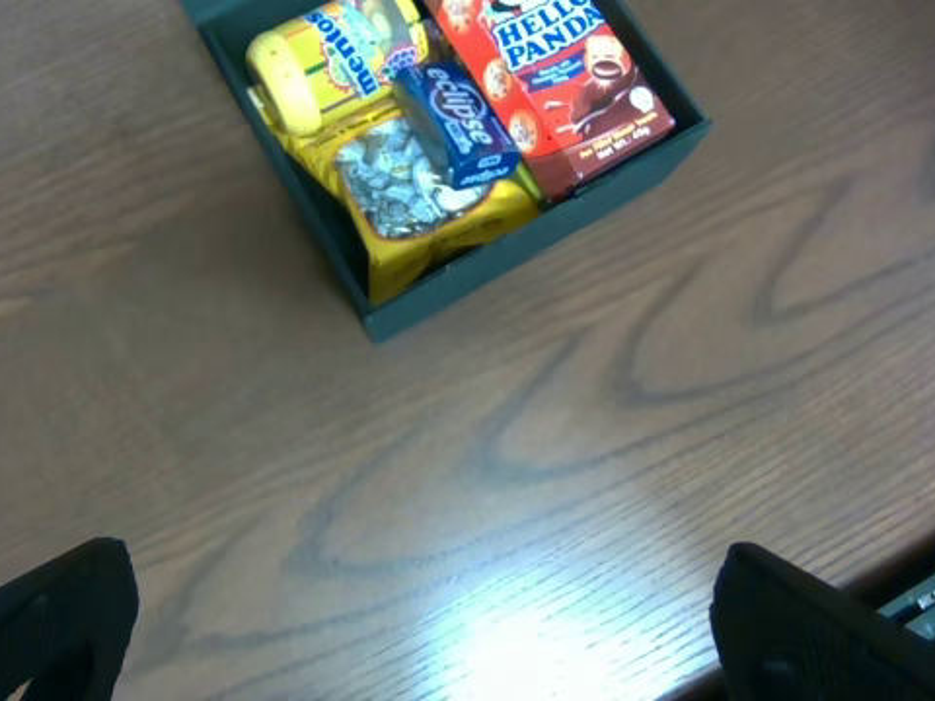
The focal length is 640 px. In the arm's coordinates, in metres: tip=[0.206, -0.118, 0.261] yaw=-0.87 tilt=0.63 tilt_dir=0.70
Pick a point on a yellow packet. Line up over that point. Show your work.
Yellow packet: pixel (423, 221)
Spot straight below the gripper: (414, 495)
Offset right in the image ≈ 0.003 m
Offset up in the image ≈ 0.146 m
Image right, in the arm's axes = (cos(yaw), sin(yaw)) = (cos(-0.87), sin(-0.87)) = (0.645, -0.764)
Image up, in the arm's axes = (-sin(yaw), cos(yaw)) = (0.764, 0.645)
Move = offset right × image right + offset up × image up = 0.003 × (0.645, -0.764) + 0.146 × (0.764, 0.645) = (0.113, 0.092) m
Target = tip + move = (0.206, -0.118) + (0.113, 0.092) = (0.319, -0.026) m
Length of the move = √(0.113² + 0.092²) = 0.146 m
Lined up already (within 0.02 m)? 0.146 ≥ 0.02, so no
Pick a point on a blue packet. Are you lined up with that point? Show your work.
Blue packet: pixel (458, 127)
Spot straight below the gripper: (414, 495)
Offset right in the image ≈ 0.021 m
Offset up in the image ≈ 0.191 m
Image right, in the arm's axes = (cos(yaw), sin(yaw)) = (cos(-0.87), sin(-0.87)) = (0.645, -0.764)
Image up, in the arm's axes = (-sin(yaw), cos(yaw)) = (0.764, 0.645)
Move = offset right × image right + offset up × image up = 0.021 × (0.645, -0.764) + 0.191 × (0.764, 0.645) = (0.159, 0.107) m
Target = tip + move = (0.206, -0.118) + (0.159, 0.107) = (0.365, -0.011) m
Length of the move = √(0.159² + 0.107²) = 0.192 m
Lined up (within 0.02 m)? 0.192 ≥ 0.02, so no
